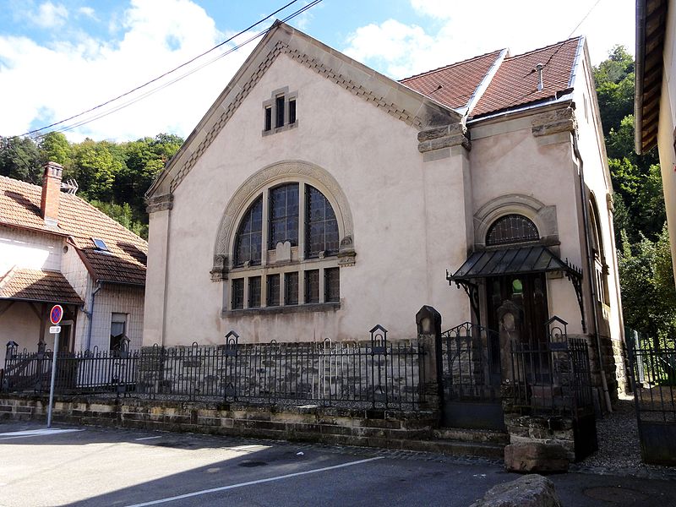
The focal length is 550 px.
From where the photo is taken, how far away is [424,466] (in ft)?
29.4

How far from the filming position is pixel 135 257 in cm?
2688

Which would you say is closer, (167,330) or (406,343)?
(406,343)

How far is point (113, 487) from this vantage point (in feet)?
25.4

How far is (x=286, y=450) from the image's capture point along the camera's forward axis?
417 inches

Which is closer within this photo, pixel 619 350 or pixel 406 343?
pixel 406 343

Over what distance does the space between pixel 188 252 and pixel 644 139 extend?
15.4m

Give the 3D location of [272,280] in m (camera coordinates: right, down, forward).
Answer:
(-2.14, 0.90, 18.12)

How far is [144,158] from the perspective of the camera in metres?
65.8

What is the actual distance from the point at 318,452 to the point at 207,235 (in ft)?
36.0

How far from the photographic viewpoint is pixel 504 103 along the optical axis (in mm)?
15281

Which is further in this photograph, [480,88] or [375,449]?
[480,88]

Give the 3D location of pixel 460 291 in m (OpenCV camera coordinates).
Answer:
(3.13, 0.98, 14.09)

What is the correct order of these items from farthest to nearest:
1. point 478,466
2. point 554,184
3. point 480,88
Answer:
point 480,88, point 554,184, point 478,466

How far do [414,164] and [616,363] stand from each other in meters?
8.30

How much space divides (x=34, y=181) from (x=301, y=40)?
5118 cm

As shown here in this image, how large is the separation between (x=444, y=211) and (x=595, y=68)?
4721 cm

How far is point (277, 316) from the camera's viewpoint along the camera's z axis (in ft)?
56.8

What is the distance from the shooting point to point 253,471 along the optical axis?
870cm

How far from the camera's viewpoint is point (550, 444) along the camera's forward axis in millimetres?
8422

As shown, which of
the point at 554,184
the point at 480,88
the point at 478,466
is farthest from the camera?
the point at 480,88

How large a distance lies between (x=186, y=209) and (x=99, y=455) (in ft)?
37.1

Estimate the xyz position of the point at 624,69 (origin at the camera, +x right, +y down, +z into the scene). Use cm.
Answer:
(2641, -1692, 5100)
